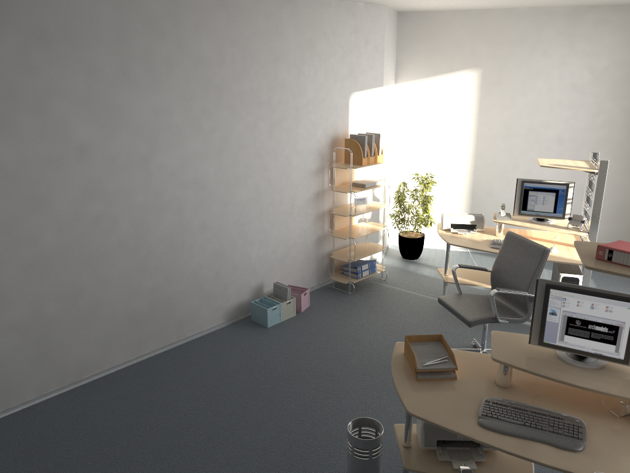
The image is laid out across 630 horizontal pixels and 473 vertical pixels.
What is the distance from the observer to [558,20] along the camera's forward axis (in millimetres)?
6204

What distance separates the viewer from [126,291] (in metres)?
4.40

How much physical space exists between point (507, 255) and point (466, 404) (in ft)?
6.59

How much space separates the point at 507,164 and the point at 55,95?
5202 millimetres

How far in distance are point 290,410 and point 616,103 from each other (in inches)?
202

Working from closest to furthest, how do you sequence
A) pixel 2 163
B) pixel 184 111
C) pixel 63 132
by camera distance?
1. pixel 2 163
2. pixel 63 132
3. pixel 184 111

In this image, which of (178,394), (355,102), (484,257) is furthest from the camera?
(484,257)

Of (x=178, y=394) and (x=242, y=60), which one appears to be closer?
(x=178, y=394)

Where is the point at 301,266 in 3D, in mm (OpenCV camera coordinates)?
(-148, 326, 5844)

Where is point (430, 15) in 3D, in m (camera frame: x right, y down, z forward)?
(1.39, -2.67, 6.59)

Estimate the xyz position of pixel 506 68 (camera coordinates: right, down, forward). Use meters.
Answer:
(2.29, -2.01, 6.51)

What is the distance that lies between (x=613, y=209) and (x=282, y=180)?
4116 mm

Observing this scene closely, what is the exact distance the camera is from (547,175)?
6712 millimetres

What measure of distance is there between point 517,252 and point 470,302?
21.5 inches

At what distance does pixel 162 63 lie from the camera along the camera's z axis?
4.22m

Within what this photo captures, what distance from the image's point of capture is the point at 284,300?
17.5ft

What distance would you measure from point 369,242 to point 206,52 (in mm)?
3093

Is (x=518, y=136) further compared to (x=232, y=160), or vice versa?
(x=518, y=136)

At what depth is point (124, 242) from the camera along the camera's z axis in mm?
4304

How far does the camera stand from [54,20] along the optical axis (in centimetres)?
361

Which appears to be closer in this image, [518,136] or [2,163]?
[2,163]

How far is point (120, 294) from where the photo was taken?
4.38 metres

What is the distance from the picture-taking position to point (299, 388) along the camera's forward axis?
4202mm
